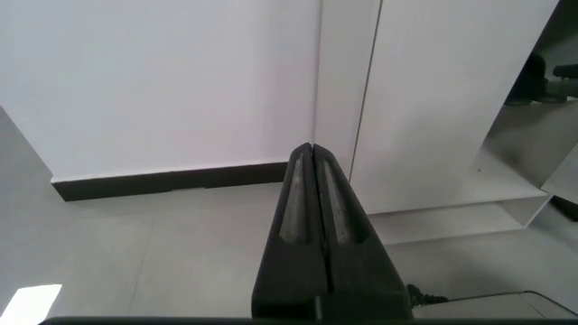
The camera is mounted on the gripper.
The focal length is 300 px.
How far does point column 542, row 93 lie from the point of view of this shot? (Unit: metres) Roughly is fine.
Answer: ~0.44 m
